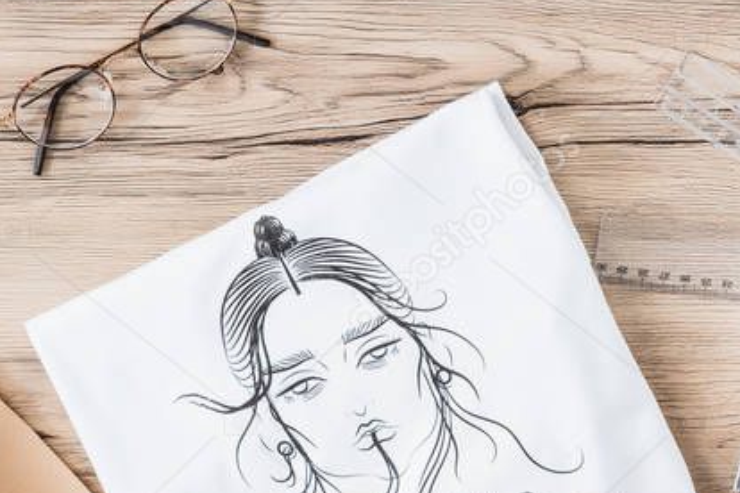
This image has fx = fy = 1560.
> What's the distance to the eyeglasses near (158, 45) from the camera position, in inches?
29.5 in.
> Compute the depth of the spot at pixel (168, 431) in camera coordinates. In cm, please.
75.1 cm.
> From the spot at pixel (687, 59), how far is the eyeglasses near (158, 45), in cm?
25.4 cm.
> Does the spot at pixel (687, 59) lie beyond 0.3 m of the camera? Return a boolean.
True
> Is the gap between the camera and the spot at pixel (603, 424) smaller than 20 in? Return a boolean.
False
